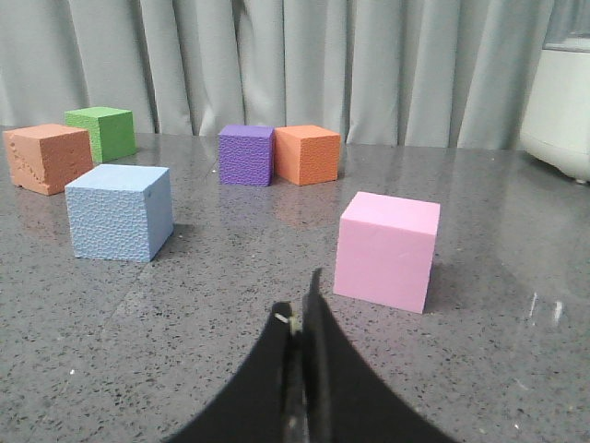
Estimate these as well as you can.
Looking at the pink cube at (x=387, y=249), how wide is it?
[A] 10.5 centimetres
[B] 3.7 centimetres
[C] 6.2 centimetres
C
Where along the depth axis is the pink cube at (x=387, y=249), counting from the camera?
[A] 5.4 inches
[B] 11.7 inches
B
